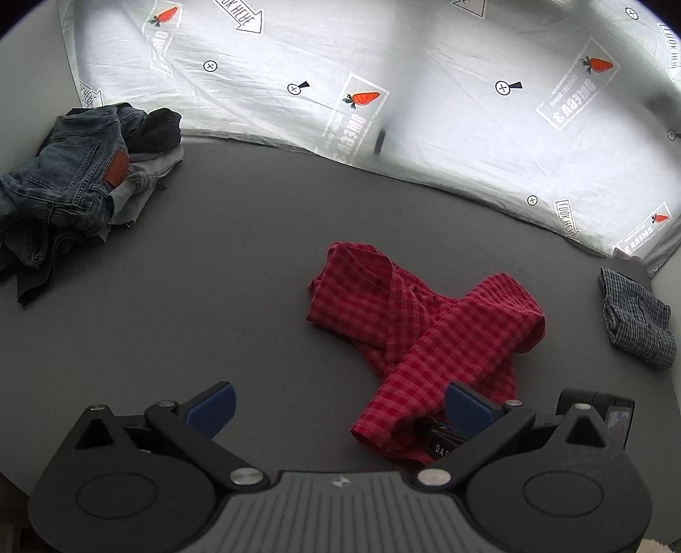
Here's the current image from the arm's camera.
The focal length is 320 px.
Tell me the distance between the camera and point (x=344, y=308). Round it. 39 cm
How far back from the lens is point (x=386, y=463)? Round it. 31 cm
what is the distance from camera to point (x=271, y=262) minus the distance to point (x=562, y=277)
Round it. -13 cm
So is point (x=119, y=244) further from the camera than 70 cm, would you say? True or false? False
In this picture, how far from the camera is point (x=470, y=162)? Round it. 59 cm
